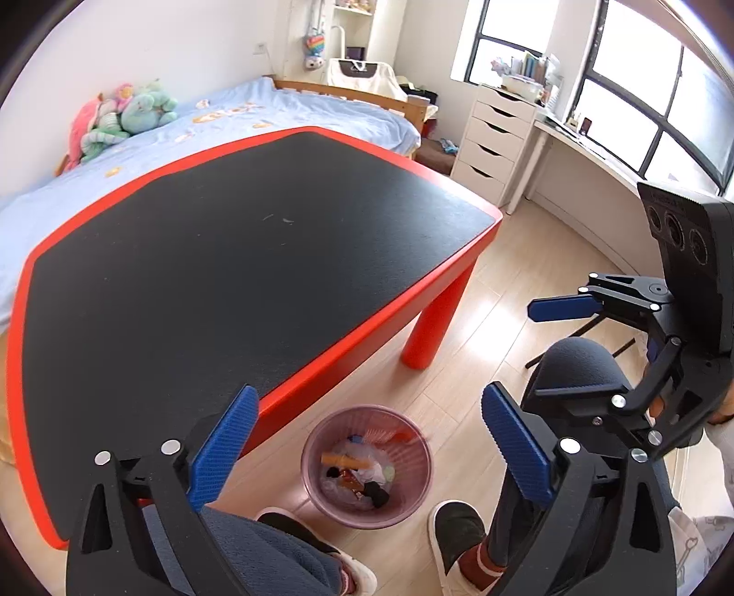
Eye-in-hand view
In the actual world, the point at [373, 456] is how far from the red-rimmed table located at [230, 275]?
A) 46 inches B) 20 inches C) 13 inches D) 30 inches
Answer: B) 20 inches
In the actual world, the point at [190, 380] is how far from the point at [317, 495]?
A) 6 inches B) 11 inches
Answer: B) 11 inches
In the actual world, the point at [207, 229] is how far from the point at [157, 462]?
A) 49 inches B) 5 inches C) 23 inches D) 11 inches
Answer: D) 11 inches
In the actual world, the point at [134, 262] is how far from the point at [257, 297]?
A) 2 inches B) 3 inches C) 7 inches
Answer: C) 7 inches
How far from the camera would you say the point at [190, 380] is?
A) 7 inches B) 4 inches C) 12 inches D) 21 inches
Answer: A) 7 inches
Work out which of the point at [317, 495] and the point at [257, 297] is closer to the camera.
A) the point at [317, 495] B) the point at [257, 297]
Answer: B) the point at [257, 297]
